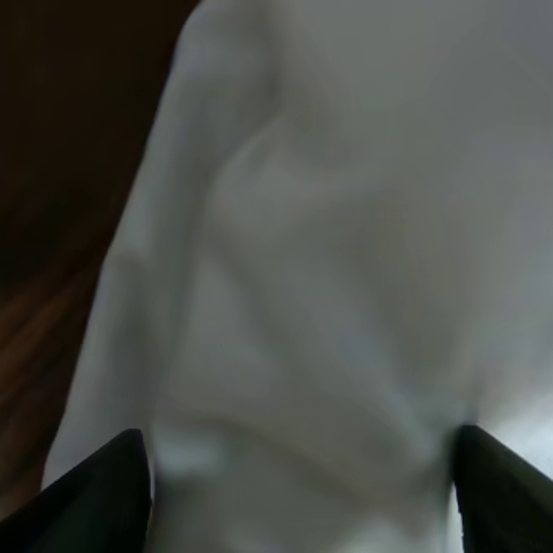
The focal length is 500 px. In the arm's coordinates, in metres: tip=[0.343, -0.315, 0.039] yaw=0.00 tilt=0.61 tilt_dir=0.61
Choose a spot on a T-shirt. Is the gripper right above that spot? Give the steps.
T-shirt: pixel (367, 231)
Where the gripper would land: (237, 399)
Error right in the image ≈ 0.038 m
Error up in the image ≈ 0.041 m
Image right, in the arm's axes = (cos(yaw), sin(yaw)) = (cos(0.00), sin(0.00)) = (1.000, 0.000)
Image up, in the arm's axes = (-sin(yaw), cos(yaw)) = (0.000, 1.000)
Move = error right * image right + error up * image up = 0.038 * (1.000, 0.000) + 0.041 * (0.000, 1.000) = (0.038, 0.041) m
Target = tip + move = (0.343, -0.315) + (0.038, 0.041) = (0.381, -0.274) m
Distance to move = sqrt(0.038^2 + 0.041^2) = 0.056 m
Lined up (within 0.02 m)? 0.056 >= 0.02, so no
